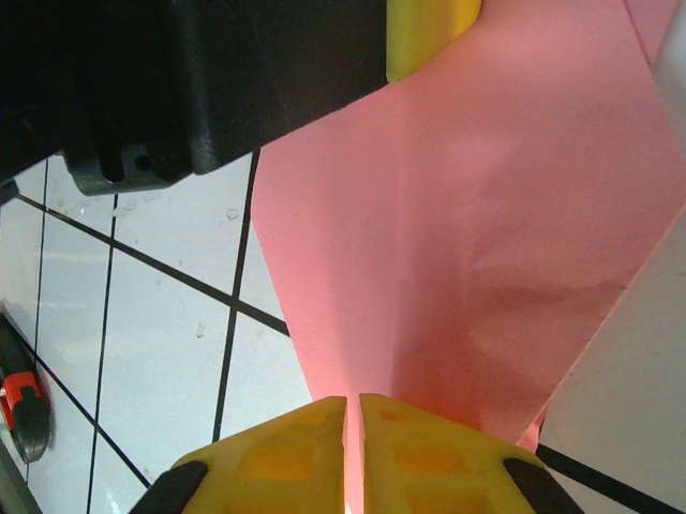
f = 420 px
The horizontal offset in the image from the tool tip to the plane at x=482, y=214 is 2.9 centimeters right.
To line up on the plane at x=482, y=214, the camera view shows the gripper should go up.
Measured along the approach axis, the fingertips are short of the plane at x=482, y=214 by 2.0 centimeters.
